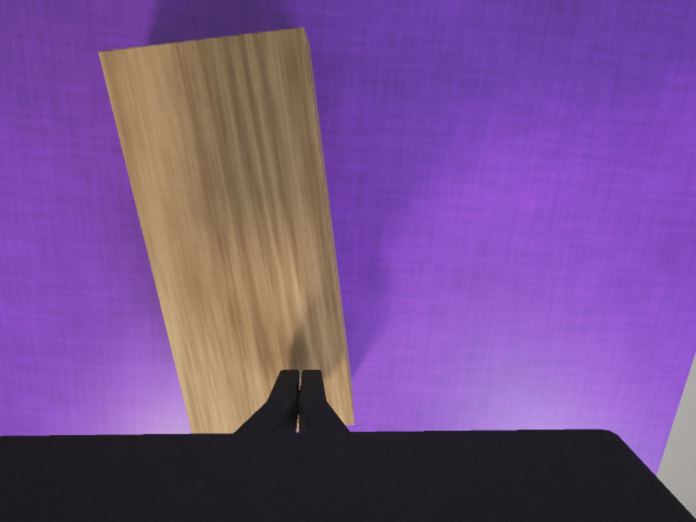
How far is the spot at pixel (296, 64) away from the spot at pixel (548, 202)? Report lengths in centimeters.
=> roughly 10.2 centimeters
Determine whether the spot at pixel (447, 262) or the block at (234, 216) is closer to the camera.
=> The block at (234, 216), by the look of it.
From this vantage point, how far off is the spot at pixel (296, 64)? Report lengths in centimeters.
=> Around 12.5 centimeters.
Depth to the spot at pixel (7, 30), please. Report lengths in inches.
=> The spot at pixel (7, 30) sits about 5.8 inches away.
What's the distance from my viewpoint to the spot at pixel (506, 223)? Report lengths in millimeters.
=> 169 millimeters, roughly.
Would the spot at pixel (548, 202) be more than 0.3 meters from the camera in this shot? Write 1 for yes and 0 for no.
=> 0
